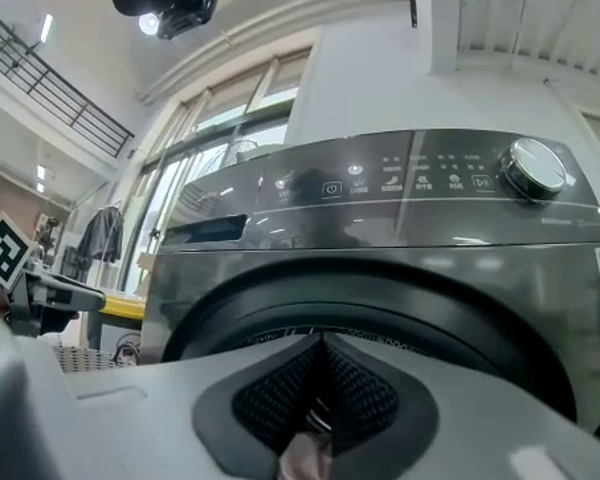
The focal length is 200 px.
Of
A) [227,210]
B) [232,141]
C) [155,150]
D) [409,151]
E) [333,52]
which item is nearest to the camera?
[409,151]

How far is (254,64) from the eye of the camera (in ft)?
9.84

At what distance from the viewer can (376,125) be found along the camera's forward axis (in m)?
1.13

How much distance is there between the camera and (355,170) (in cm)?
16.0

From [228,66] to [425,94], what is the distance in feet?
12.46

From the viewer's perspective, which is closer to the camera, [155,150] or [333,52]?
[333,52]

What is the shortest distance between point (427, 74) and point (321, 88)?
0.90 meters

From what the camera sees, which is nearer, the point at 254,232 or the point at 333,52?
the point at 254,232

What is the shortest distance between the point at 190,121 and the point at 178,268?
4219 millimetres

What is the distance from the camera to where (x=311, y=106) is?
143.2 cm

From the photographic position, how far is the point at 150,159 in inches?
127.98

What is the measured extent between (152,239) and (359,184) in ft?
9.13

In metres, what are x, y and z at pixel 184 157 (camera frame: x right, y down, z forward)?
(-1.746, -1.216, 2.694)

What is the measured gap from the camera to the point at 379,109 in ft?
3.84

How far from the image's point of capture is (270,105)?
7.038 ft

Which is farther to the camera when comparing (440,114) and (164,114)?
(164,114)

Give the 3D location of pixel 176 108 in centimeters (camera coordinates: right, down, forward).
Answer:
(-291.0, -298.1, 376.9)

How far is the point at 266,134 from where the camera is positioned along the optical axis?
7.017ft

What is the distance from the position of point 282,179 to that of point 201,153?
9.756ft

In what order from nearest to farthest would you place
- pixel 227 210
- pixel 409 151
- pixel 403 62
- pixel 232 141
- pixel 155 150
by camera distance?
pixel 409 151 < pixel 227 210 < pixel 403 62 < pixel 232 141 < pixel 155 150

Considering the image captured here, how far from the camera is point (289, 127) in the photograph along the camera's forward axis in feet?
4.70

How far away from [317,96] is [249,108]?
1316 mm

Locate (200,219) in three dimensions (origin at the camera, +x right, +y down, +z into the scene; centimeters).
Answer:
(-12.6, -2.5, 24.2)
